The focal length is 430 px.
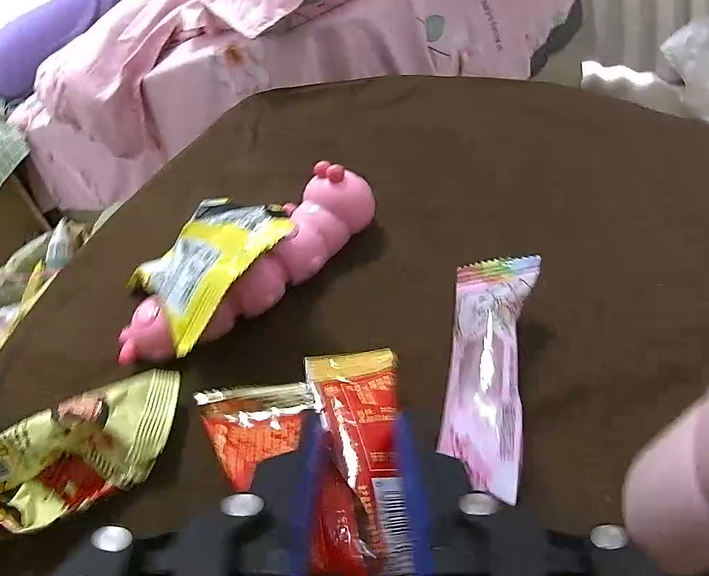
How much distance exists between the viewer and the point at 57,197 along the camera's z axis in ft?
4.66

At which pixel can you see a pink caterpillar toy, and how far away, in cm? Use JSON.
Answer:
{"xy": [287, 260], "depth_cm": 19.1}

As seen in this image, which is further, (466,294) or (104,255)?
(104,255)

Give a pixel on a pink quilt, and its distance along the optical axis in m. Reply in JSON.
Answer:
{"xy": [322, 2], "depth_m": 0.363}

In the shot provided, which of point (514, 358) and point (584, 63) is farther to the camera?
point (584, 63)

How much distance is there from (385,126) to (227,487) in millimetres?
253

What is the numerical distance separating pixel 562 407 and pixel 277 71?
1.428 feet

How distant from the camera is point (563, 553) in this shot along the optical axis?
61 mm

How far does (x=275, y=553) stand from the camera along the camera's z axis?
0.06 m

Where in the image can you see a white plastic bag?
[705,72]

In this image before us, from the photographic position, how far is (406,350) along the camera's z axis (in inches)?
6.63

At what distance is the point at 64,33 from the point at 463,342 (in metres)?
2.27

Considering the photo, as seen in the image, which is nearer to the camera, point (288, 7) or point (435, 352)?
point (435, 352)

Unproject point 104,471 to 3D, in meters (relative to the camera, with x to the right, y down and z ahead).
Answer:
(-0.100, 0.072, 0.140)

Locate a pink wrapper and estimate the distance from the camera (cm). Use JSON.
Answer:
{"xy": [486, 378], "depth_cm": 12.9}

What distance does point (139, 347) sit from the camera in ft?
0.58

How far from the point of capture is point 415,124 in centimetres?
28.9

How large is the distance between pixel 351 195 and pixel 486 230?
69mm

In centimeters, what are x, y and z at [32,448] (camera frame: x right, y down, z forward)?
(-13.4, 6.4, 13.3)

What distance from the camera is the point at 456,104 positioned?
29.6 cm

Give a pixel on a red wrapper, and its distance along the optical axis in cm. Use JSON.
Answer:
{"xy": [357, 462], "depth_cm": 11.1}

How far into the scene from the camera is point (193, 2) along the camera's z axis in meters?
0.49
